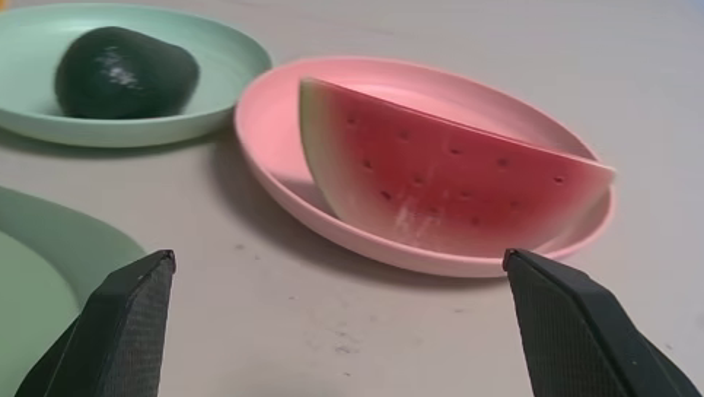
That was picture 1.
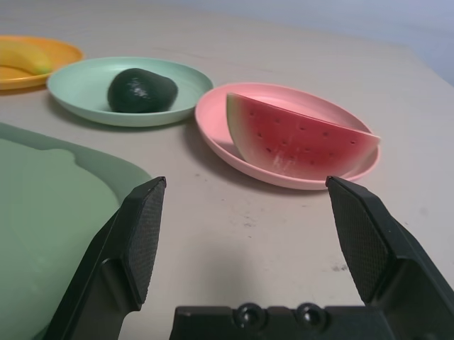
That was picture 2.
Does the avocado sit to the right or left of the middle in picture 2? Left
